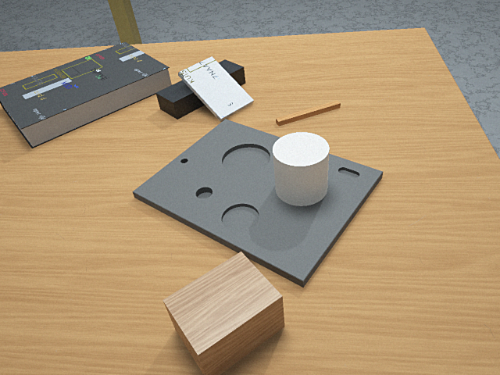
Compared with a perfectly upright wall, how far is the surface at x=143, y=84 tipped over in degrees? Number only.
0
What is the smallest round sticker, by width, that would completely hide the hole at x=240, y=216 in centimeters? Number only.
4
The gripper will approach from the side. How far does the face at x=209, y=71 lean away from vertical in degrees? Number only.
63
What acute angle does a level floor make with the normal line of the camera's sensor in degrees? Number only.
42
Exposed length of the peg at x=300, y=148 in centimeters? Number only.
5
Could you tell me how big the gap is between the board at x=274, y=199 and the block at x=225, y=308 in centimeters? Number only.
2
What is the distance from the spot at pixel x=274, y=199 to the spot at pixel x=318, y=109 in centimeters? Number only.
17
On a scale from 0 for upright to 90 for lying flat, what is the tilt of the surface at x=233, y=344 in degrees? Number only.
0
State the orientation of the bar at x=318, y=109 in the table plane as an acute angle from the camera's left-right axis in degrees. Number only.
21
